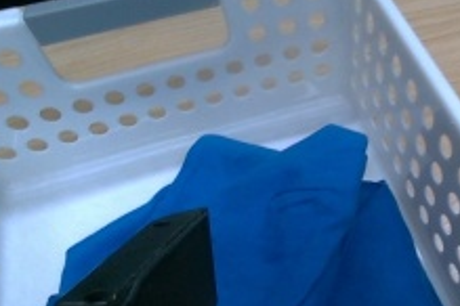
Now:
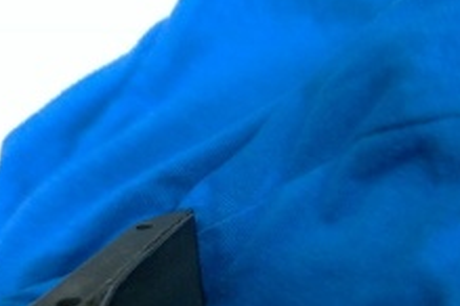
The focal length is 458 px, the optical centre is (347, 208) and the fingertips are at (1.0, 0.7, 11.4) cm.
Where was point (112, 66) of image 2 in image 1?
[140, 208]
